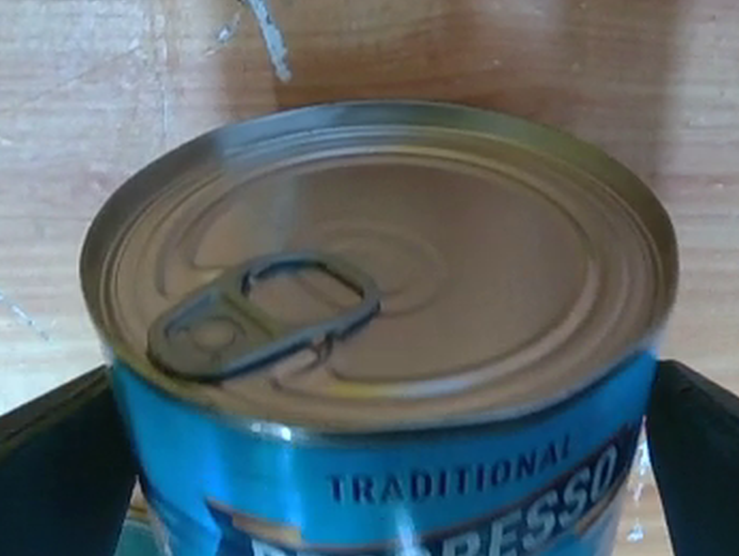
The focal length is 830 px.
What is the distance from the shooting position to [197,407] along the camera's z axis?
0.096 m

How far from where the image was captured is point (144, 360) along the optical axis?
0.337 feet

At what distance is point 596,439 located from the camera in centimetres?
10.4

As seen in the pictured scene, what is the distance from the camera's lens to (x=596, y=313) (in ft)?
0.345

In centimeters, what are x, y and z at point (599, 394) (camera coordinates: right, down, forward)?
(2.8, 1.4, 9.9)

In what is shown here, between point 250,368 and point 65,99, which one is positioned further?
point 65,99

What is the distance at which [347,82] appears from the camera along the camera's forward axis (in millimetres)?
156

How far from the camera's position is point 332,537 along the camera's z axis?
0.331 ft

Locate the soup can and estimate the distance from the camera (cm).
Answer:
(379, 343), 10.2 cm

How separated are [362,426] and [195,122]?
0.090 m

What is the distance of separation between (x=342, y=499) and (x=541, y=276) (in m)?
0.039

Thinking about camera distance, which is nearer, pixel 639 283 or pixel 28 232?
pixel 639 283

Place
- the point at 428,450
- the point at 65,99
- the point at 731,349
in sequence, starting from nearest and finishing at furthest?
the point at 428,450, the point at 65,99, the point at 731,349

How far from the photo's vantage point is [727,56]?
0.491 feet

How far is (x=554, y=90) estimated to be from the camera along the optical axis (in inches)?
6.11

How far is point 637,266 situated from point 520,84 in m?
0.055

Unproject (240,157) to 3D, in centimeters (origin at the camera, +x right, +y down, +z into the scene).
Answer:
(-2.1, -2.0, 13.8)

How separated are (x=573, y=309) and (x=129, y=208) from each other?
0.068 metres
